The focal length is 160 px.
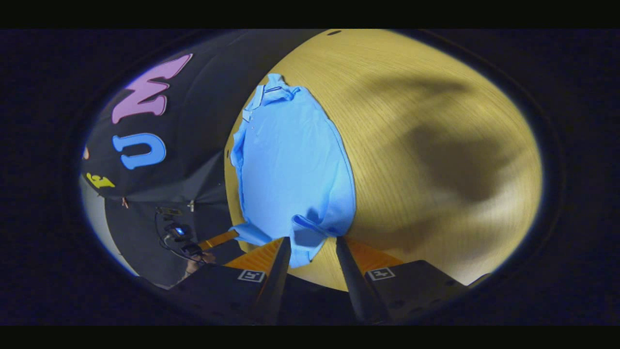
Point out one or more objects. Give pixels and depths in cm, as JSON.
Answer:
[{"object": "shirt", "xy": [290, 165], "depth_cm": 24.6}, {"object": "table", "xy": [436, 146], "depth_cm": 9.1}]

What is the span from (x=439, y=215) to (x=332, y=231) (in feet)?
0.380

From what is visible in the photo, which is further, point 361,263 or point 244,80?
point 244,80

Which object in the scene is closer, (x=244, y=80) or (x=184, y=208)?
(x=244, y=80)

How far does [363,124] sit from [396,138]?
0.139 feet

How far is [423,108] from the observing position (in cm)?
9.5

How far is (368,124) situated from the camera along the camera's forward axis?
142mm

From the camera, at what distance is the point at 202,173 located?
2.745ft

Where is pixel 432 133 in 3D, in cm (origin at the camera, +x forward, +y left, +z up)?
(9.2, -10.1, 4.2)

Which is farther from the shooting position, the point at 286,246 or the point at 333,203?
the point at 333,203

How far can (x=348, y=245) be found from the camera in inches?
4.71

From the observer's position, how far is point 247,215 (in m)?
0.464

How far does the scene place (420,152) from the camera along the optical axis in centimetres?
10.3

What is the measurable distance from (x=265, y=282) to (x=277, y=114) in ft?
1.003

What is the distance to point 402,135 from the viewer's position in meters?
0.115

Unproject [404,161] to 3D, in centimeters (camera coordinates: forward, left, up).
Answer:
(11.5, -8.2, 1.6)

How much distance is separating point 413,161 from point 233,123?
2.715 feet

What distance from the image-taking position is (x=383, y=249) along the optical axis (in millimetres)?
126
